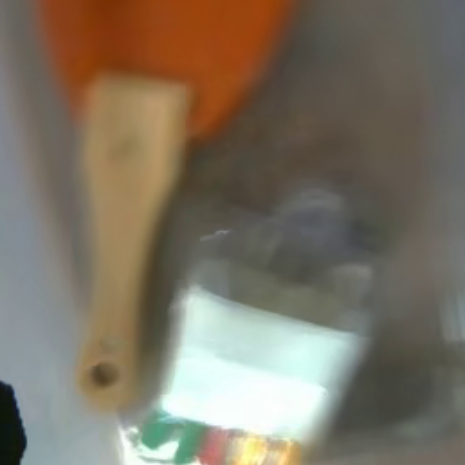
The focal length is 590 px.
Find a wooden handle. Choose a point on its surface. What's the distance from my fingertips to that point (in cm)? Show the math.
Where the fingertips would meet: pixel (294, 412), depth ≈ 9.5 cm
Wooden handle: pixel (139, 107), depth ≈ 21.3 cm
Forward = object depth - fingertip depth = 21.3 - 9.5 = 11.8 cm
Right of the fingertips ≈ -5.6 cm
Down from the fingertips ≈ -6.8 cm
Total distance = √(forward² + right² + down²) = √(11.8² + (-5.6)² + (-6.8)²) = 14.7 cm
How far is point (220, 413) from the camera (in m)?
0.222
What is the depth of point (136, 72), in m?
0.216
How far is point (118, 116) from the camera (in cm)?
21.3
